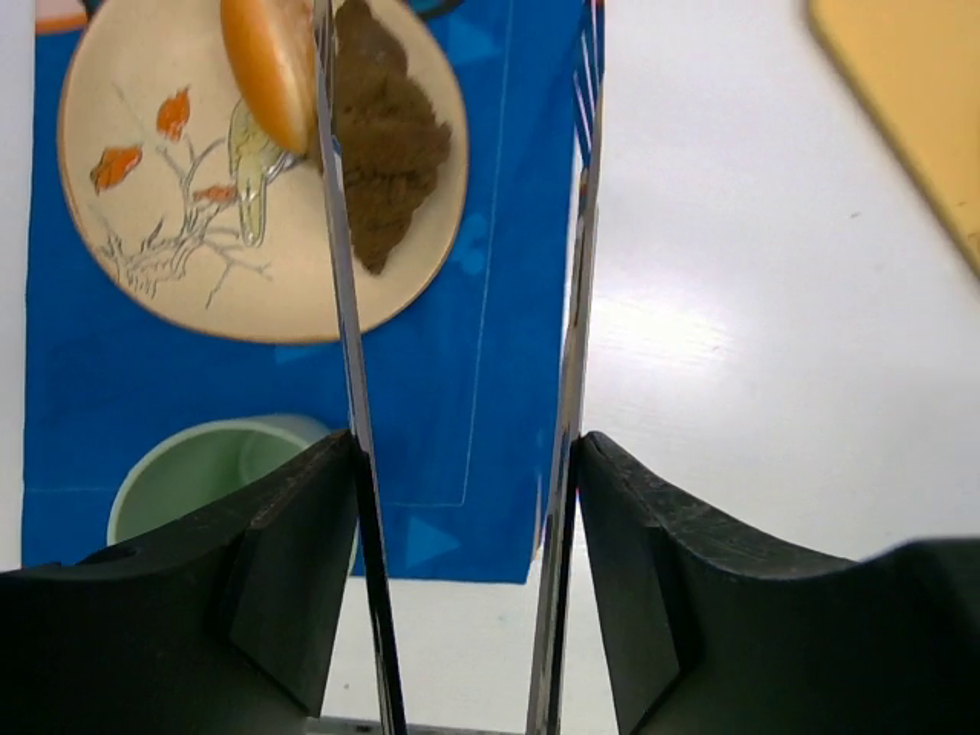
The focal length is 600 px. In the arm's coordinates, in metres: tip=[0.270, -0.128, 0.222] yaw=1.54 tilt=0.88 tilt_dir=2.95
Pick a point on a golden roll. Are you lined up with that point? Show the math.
Golden roll: pixel (270, 68)
Where the gripper would land if lowered straight down: (416, 396)
Error right in the picture ~ -0.072 m
Error up in the picture ~ 0.162 m
Picture right, in the arm's axes = (cos(yaw), sin(yaw)) = (cos(1.54), sin(1.54)) = (0.031, 1.000)
Picture up, in the arm's axes = (-sin(yaw), cos(yaw)) = (-1.000, 0.031)
Move = error right * picture right + error up * picture up = -0.072 * (0.031, 1.000) + 0.162 * (-1.000, 0.031) = (-0.164, -0.067) m
Target = tip + move = (0.270, -0.128) + (-0.164, -0.067) = (0.106, -0.195) m
Length of the move = sqrt((-0.164)**2 + (-0.067)**2) = 0.177 m
Lined up (within 0.02 m)? 0.177 >= 0.02, so no
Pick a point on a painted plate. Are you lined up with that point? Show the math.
Painted plate: pixel (169, 231)
Where the gripper would land if lowered straight down: (416, 396)
Error right in the picture ~ -0.130 m
Error up in the picture ~ 0.089 m
Picture right, in the arm's axes = (cos(yaw), sin(yaw)) = (cos(1.54), sin(1.54)) = (0.031, 1.000)
Picture up, in the arm's axes = (-sin(yaw), cos(yaw)) = (-1.000, 0.031)
Move = error right * picture right + error up * picture up = -0.130 * (0.031, 1.000) + 0.089 * (-1.000, 0.031) = (-0.093, -0.127) m
Target = tip + move = (0.270, -0.128) + (-0.093, -0.127) = (0.177, -0.255) m
Length of the move = sqrt((-0.093)**2 + (-0.127)**2) = 0.157 m
Lined up (within 0.02 m)? 0.157 >= 0.02, so no
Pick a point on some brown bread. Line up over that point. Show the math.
Brown bread: pixel (388, 130)
Where the gripper would land if lowered straight down: (416, 396)
Error right in the picture ~ -0.017 m
Error up in the picture ~ 0.127 m
Picture right, in the arm's axes = (cos(yaw), sin(yaw)) = (cos(1.54), sin(1.54)) = (0.031, 1.000)
Picture up, in the arm's axes = (-sin(yaw), cos(yaw)) = (-1.000, 0.031)
Move = error right * picture right + error up * picture up = -0.017 * (0.031, 1.000) + 0.127 * (-1.000, 0.031) = (-0.128, -0.013) m
Target = tip + move = (0.270, -0.128) + (-0.128, -0.013) = (0.142, -0.141) m
Length of the move = sqrt((-0.128)**2 + (-0.013)**2) = 0.129 m
Lined up to begin with (within 0.02 m)? 0.129 >= 0.02, so no
